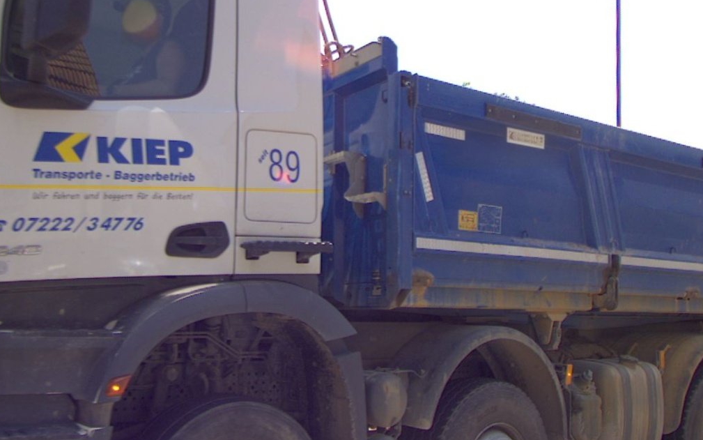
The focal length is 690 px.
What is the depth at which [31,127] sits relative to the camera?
275 cm

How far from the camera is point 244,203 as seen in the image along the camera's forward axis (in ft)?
10.3

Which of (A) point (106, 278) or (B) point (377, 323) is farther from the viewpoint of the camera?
(B) point (377, 323)

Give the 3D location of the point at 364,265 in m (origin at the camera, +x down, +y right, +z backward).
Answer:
(0.23, 0.06, -3.61)

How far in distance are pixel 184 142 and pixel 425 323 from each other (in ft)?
7.75

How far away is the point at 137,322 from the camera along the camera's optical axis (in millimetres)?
2916

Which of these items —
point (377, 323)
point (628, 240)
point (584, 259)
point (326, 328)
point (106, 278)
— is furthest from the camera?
point (628, 240)

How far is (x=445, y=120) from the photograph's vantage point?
4075 millimetres

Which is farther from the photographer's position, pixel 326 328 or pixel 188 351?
pixel 326 328

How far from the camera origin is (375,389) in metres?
3.96

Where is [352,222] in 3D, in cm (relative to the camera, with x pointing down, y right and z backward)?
(1, 0, -354)

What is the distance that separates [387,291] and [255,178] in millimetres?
1375

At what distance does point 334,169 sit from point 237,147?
23.1 inches

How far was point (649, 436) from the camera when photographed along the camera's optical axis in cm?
505

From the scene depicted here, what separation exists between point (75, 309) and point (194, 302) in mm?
617

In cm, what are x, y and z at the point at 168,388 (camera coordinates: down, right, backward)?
(70, -80, -288)

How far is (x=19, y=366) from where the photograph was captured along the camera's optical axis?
2.60m

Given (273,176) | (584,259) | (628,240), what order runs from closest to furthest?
(273,176) → (584,259) → (628,240)

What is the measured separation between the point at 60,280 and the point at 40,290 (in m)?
0.10

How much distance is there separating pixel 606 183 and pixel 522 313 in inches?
39.4

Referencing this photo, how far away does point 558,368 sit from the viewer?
192 inches

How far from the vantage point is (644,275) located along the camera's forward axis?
5.01 meters

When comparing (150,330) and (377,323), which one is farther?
(377,323)
